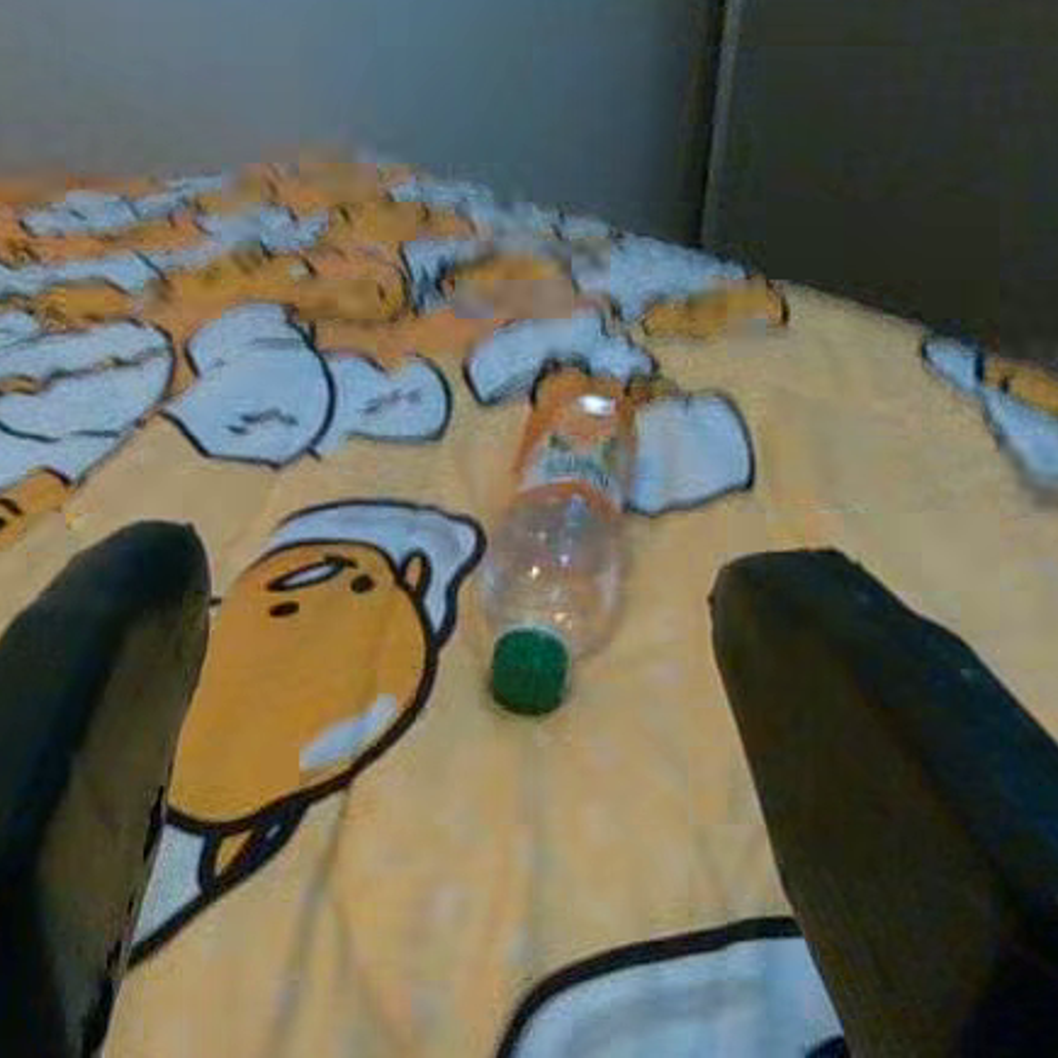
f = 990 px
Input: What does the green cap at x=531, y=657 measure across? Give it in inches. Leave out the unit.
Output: 1.1
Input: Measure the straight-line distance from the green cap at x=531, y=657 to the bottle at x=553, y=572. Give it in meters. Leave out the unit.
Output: 0.064
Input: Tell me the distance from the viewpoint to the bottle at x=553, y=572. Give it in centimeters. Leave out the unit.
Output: 42.8
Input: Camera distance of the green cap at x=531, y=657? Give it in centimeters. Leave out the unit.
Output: 37.3
